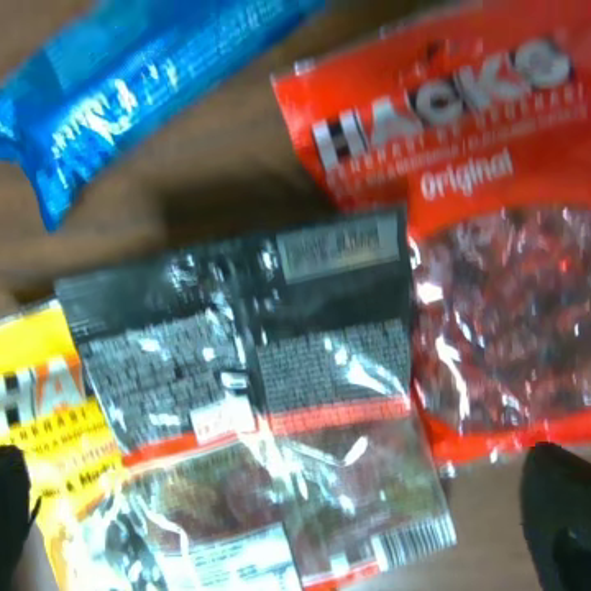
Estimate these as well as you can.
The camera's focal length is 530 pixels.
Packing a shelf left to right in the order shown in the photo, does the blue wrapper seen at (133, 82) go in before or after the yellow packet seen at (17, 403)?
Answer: after
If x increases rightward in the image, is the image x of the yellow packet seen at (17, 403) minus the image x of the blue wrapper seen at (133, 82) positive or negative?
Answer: negative
